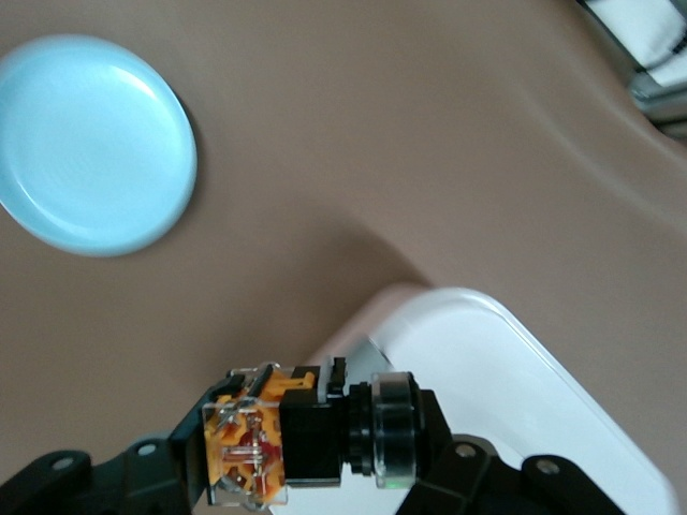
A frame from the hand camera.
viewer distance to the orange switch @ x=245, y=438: 12.1 cm
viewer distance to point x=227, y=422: 12.3 cm
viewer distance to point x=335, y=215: 42.8 cm
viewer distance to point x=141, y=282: 41.7 cm
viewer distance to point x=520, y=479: 10.5 cm
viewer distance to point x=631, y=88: 44.4 cm
